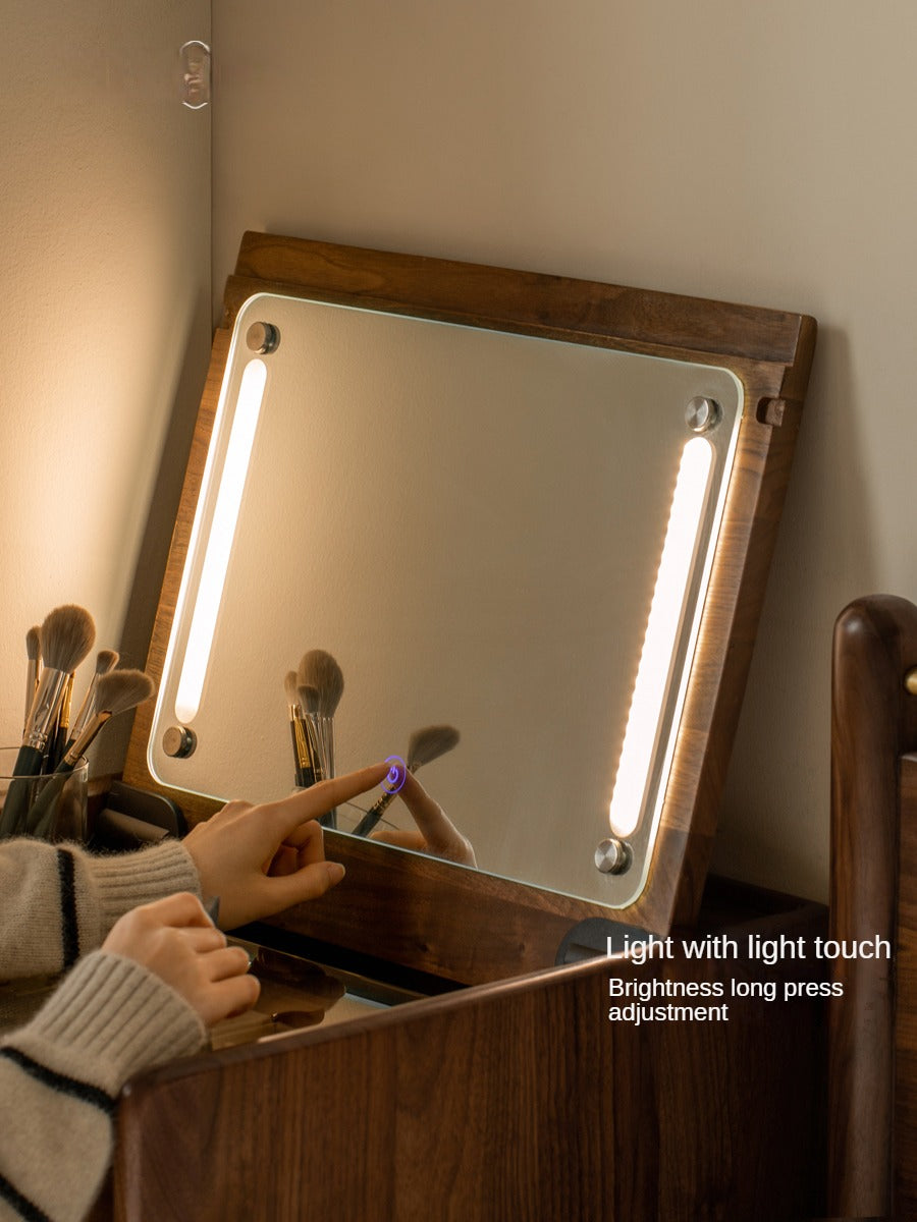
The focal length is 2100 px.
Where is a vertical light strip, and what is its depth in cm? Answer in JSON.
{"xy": [660, 635], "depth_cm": 149.7}
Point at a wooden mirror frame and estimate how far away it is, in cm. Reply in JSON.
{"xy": [759, 477], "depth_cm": 148.0}
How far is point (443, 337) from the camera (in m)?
1.62
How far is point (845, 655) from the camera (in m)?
1.38
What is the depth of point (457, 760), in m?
1.56
